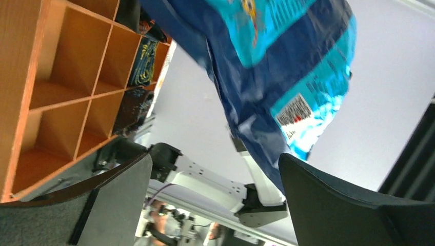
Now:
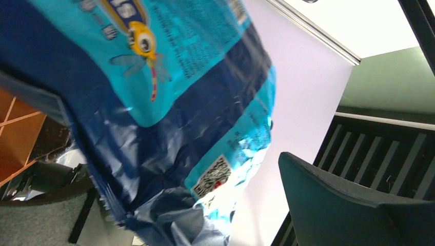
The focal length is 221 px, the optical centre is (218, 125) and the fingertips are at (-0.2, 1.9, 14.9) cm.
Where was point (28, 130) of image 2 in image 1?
[110, 107]
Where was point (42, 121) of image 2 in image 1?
[120, 100]
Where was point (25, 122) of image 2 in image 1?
[108, 99]
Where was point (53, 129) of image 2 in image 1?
[128, 107]
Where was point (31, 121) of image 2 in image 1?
[112, 99]
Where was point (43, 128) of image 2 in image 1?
[121, 107]
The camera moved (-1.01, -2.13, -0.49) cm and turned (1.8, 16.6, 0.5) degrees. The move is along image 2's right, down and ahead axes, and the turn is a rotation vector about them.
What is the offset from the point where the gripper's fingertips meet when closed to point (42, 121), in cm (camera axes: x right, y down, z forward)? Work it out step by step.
In image 1: (120, 100)
Lens distortion: small
Corrected for the turn = (120, 100) rotated by (-1.8, -16.6, -0.5) degrees = (29, 104)
Disparity in y = 104 - 121 = -17 px
Pixels from centre = 104 - 125 = -21 px
Depth = (focal length * move down - pixels from centre * move ahead) / disparity = (221 * (-2.13) - (-21) * (-0.49)) / (-17) = (-470.73 - 10.29) / (-17) = -481.02 / (-17) = 28.3 cm
Right of the camera ~ -22.8 cm
Down from the camera ~ -0.5 cm
Offset = (right, down, depth) - fingertips = (-22.8, -0.5, 28.3) - (-0.2, 1.9, 14.9) = (-22.6, -2.4, 13.4) cm
Is that point where the fingertips would close? no
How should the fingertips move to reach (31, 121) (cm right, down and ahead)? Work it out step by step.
In image 1: (112, 99)
Lens distortion: small
Corrected for the turn = (112, 99) rotated by (-1.8, -16.6, -0.5) degrees = (18, 103)
Disparity in y = 103 - 121 = -18 px
Pixels from centre = 103 - 125 = -22 px
Depth = (focal length * move down - pixels from centre * move ahead) / disparity = (221 * (-2.13) - (-22) * (-0.49)) / (-18) = (-470.73 - 10.78) / (-18) = -481.51 / (-18) = 26.8 cm
Right of the camera ~ -23.0 cm
Down from the camera ~ -0.5 cm
Offset = (right, down, depth) - fingertips = (-23.0, -0.5, 26.8) - (-0.2, 1.9, 14.9) = (-22.8, -2.4, 11.9) cm
Is that point where the fingertips would close? no
